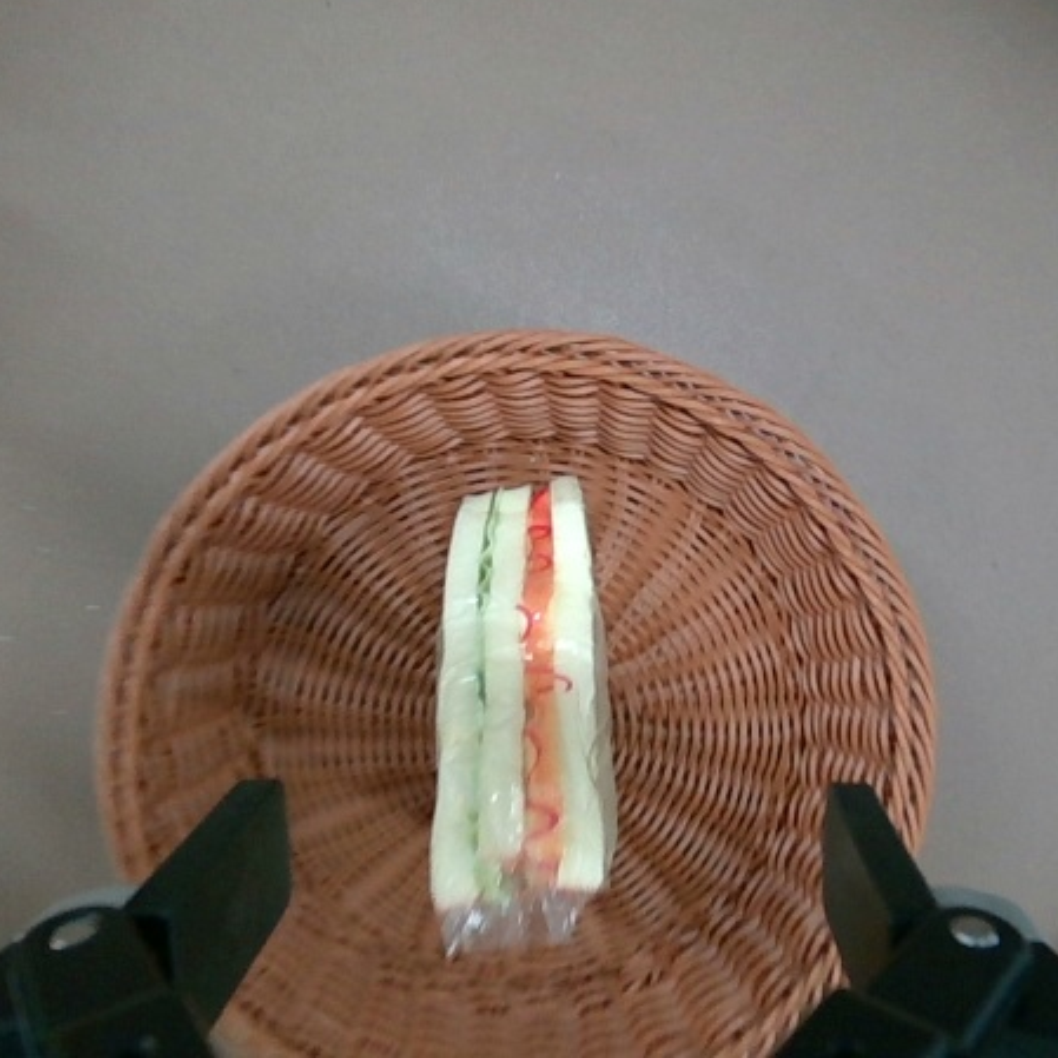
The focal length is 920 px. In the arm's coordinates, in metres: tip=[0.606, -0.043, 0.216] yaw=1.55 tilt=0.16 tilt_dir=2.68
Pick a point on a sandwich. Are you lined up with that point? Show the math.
Sandwich: pixel (529, 705)
Spot straight below the gripper: (563, 671)
Offset right in the picture ≈ -0.011 m
Offset up in the picture ≈ -0.009 m
Picture right, in the arm's axes = (cos(yaw), sin(yaw)) = (cos(1.55), sin(1.55)) = (0.021, 1.000)
Picture up, in the arm's axes = (-sin(yaw), cos(yaw)) = (-1.000, 0.021)
Move = offset right × picture right + offset up × picture up = -0.011 × (0.021, 1.000) + (-0.009) × (-1.000, 0.021) = (0.009, -0.011) m
New position = tip + move = (0.606, -0.043) + (0.009, -0.011) = (0.615, -0.054) m
Length of the move = √(0.009² + (-0.011)²) = 0.014 m
Lined up (within 0.02 m)? 0.014 < 0.02, so yes
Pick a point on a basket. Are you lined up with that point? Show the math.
Basket: pixel (816, 635)
Spot straight below the gripper: (563, 671)
Offset right in the picture ≈ 0.099 m
Offset up in the picture ≈ -0.003 m
Picture right, in the arm's axes = (cos(yaw), sin(yaw)) = (cos(1.55), sin(1.55)) = (0.021, 1.000)
Picture up, in the arm's axes = (-sin(yaw), cos(yaw)) = (-1.000, 0.021)
Move = offset right × picture right + offset up × picture up = 0.099 × (0.021, 1.000) + (-0.003) × (-1.000, 0.021) = (0.005, 0.099) m
New position = tip + move = (0.606, -0.043) + (0.005, 0.099) = (0.611, 0.056) m
Length of the move = √(0.005² + 0.099²) = 0.099 m
Lined up (within 0.02 m)? 0.099 ≥ 0.02, so no
